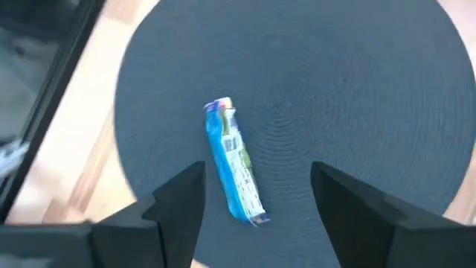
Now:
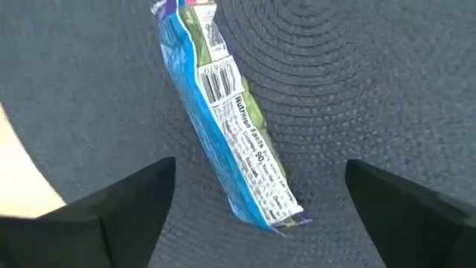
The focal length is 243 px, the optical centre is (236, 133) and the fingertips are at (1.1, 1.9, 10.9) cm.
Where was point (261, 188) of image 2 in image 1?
[245, 197]
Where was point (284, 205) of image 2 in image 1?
[255, 207]
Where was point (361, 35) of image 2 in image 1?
[302, 129]
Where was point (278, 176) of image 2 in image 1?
[254, 192]
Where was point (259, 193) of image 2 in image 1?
[244, 199]
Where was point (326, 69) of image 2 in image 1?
[284, 143]
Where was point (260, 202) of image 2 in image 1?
[244, 204]
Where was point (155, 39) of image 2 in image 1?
[203, 119]
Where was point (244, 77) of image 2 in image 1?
[244, 142]
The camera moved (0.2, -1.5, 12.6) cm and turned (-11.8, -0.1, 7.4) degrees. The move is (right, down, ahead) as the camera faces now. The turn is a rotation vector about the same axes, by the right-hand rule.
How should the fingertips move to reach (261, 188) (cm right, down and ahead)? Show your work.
Same point in image 1: (245, 197)
Lens distortion: small
Without the rotation = (245, 197) rotated by (11.8, 0.1, -7.4) degrees = (250, 144)
Parallax in y = 144 - 188 = -44 px
Pixels from centre = 144 - 133 = 11 px
Depth = (focal length · move down - pixels from centre · move ahead) / parallax = (243 · (-1.5) - 11 · 12.6) / (-44) = (-364.5 - 138.6) / (-44) = -503.1 / (-44) = 11.4 cm
Right of the camera = (x - centre x) · depth / focal length = (261 - 236) · 11.4 / 243 = 1.2 cm
Down from the camera = (y - centre y) · depth / focal length = (188 - 133) · 11.4 / 243 = 2.6 cm
Offset = (right, down, depth) - fingertips = (1.2, 2.6, 11.4) - (1.1, 1.9, 10.9) = (0.1, 0.7, 0.5) cm
Would the fingertips close on that exact spot? yes
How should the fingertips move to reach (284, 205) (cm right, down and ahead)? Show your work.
Same point in image 1: (255, 207)
Lens distortion: small
Without the rotation = (255, 207) rotated by (11.8, 0.1, -7.4) degrees = (261, 152)
Parallax in y = 152 - 205 = -53 px
Pixels from centre = 152 - 133 = 19 px
Depth = (focal length · move down - pixels from centre · move ahead) / parallax = (243 · (-1.5) - 19 · 12.6) / (-53) = (-364.5 - 239.4) / (-53) = -603.9 / (-53) = 11.4 cm
Right of the camera = (x - centre x) · depth / focal length = (284 - 236) · 11.4 / 243 = 2.3 cm
Down from the camera = (y - centre y) · depth / focal length = (205 - 133) · 11.4 / 243 = 3.4 cm
Offset = (right, down, depth) - fingertips = (2.3, 3.4, 11.4) - (1.1, 1.9, 10.9) = (1.2, 1.5, 0.5) cm
Would the fingertips close on that exact spot? maybe
